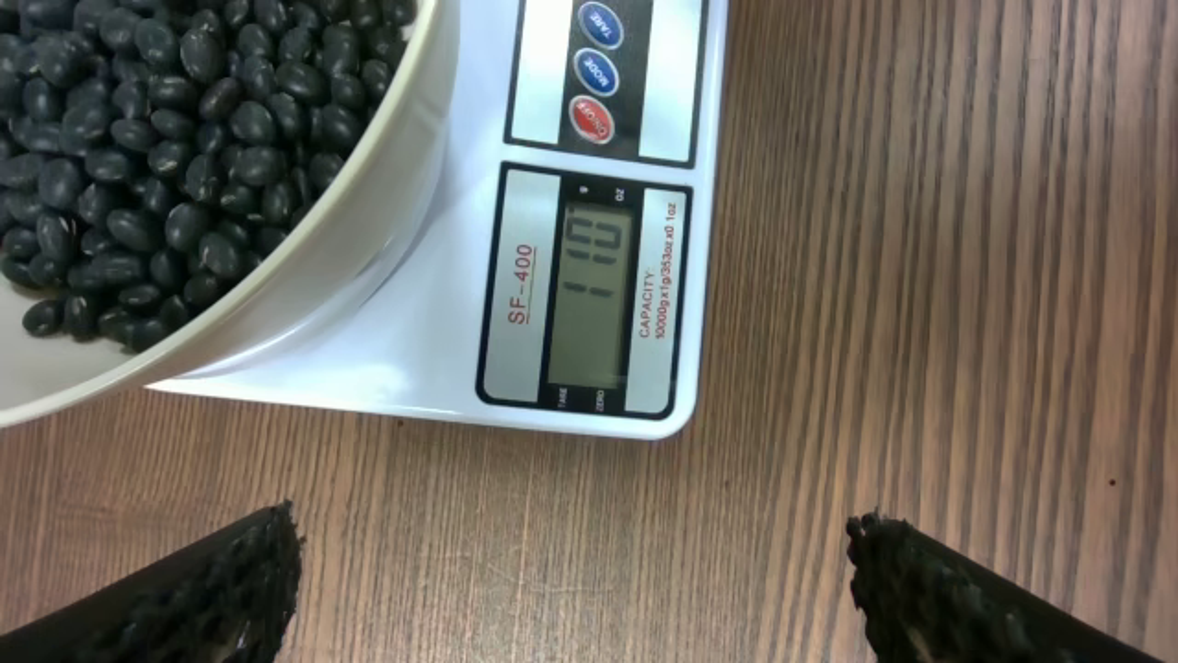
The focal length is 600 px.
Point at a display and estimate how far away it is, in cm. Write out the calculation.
Pixel: (599, 227)
Edges: (583, 385), (600, 207)
Size in pixels = √((600 − 583)² + (385 − 207)²) = 179 px
Physical size ≈ 5.0 cm
Depth = focal length × physical size / size in pixels = 600 × 5.0 / 179 = 16.8 cm
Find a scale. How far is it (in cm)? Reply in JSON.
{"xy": [529, 325], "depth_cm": 16.5}
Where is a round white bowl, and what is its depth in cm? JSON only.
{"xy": [361, 223], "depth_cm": 9.8}
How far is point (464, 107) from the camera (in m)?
0.17
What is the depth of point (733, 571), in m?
0.18
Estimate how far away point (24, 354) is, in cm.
12.8
